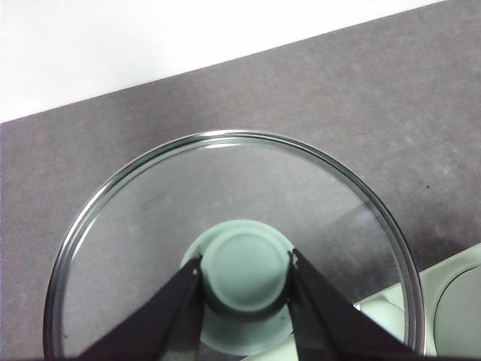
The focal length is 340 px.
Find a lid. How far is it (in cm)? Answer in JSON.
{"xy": [169, 207], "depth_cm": 39.8}
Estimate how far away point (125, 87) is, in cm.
48.1
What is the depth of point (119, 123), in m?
0.456
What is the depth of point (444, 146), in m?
0.475
